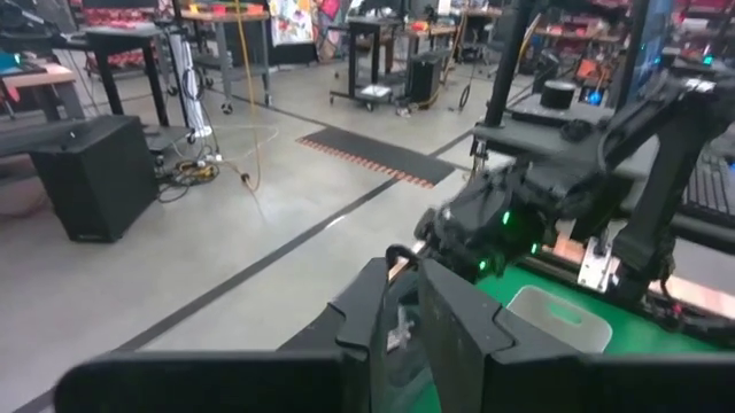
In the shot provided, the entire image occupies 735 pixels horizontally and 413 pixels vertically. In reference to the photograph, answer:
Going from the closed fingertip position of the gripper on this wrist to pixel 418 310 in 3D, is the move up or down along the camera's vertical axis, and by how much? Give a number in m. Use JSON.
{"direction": "down", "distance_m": 0.155}

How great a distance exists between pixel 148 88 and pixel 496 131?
14.825 feet

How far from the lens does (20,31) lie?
214.5 centimetres

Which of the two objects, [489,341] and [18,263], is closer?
[489,341]

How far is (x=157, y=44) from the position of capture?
3.168m

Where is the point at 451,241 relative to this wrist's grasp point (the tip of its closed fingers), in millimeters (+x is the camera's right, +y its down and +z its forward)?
(86, 18, 332)

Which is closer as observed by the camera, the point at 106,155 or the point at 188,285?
the point at 188,285

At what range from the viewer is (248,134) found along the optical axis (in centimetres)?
356.8

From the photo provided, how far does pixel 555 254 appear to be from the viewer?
31.66 inches

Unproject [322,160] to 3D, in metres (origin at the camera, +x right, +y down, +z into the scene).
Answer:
(-0.414, -0.425, 3.169)

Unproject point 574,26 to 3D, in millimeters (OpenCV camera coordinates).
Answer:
(3042, -2732, 5490)

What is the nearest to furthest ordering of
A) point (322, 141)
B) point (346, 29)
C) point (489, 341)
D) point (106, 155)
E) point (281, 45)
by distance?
point (489, 341) < point (106, 155) < point (322, 141) < point (346, 29) < point (281, 45)

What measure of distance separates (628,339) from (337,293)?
1.377 meters

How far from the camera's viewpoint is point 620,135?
0.442 metres

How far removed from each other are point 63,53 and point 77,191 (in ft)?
4.803

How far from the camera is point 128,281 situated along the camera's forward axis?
6.053 feet

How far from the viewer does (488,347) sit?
0.198 ft

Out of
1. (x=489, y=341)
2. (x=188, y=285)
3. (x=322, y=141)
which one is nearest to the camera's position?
(x=489, y=341)

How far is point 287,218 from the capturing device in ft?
7.895

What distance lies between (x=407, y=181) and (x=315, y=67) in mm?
3870

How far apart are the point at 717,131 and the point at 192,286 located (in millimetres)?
1975

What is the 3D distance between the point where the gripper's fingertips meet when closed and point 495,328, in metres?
0.046

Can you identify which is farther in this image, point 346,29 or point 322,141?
point 346,29

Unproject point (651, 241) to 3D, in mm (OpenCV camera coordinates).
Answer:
(459, 52, 601)

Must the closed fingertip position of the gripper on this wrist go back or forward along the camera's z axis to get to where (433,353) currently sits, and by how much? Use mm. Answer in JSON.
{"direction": "back", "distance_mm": 20}

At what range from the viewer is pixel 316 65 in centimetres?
602.5

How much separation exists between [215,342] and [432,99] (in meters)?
3.795
